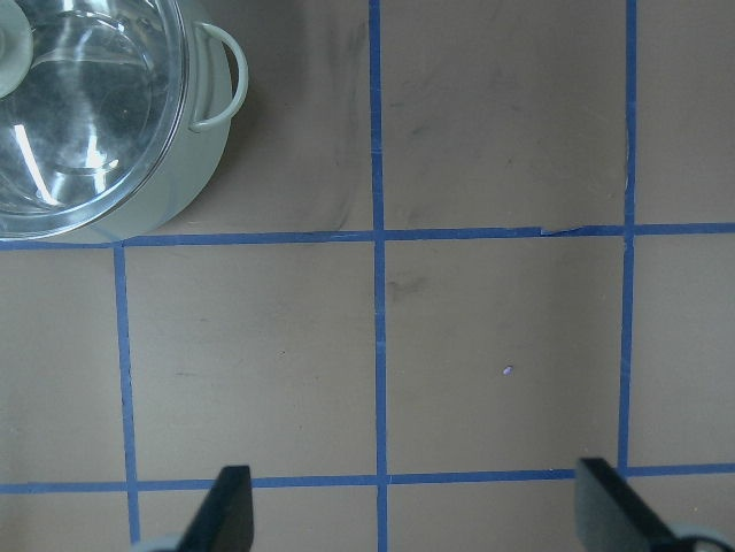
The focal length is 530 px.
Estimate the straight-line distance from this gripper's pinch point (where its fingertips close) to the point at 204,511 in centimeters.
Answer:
6.3

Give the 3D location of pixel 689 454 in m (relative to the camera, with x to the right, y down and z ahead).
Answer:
(0.311, 0.180, 0.522)

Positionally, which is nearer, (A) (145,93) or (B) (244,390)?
(A) (145,93)

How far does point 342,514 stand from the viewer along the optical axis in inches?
20.58

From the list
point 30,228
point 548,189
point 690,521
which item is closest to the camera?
point 30,228

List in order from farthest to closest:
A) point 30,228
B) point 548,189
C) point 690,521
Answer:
point 690,521 > point 548,189 > point 30,228

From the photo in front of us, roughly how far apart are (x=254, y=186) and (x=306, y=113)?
82 mm

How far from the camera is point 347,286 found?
0.502m

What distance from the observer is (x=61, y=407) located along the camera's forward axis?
0.508 m

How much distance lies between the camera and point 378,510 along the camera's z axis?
0.523 meters

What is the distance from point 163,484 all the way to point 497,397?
337mm

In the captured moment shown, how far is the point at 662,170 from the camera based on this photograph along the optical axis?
0.496 m

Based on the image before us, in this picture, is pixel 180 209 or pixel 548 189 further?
pixel 548 189

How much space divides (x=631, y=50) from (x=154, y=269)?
48.5cm

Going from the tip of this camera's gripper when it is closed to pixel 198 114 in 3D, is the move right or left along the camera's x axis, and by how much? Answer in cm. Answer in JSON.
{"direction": "left", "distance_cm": 13.3}

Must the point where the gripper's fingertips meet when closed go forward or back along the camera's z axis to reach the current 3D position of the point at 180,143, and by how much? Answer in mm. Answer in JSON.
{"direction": "forward", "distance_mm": 206}

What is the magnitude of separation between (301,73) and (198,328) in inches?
10.07

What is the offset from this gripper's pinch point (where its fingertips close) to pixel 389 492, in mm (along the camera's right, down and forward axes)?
(4, 156, 362)

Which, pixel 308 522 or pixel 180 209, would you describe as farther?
pixel 308 522

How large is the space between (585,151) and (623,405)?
248mm

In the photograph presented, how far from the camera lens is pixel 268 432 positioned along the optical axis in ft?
1.686

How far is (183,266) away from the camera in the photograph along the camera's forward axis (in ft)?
1.632

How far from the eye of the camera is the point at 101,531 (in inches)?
20.51

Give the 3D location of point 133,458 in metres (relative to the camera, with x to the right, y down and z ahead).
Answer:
(-0.234, 0.180, 0.514)

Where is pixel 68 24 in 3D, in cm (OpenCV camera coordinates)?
(-24.6, -19.9, 42.4)

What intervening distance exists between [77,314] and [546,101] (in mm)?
480

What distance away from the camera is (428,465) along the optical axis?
0.519m
